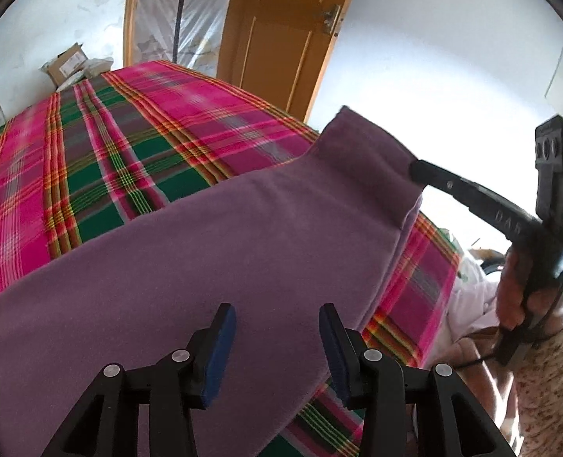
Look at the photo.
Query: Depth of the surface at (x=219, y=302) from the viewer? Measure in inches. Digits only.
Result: 4.8
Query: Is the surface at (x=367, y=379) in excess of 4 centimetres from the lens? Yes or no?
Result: yes
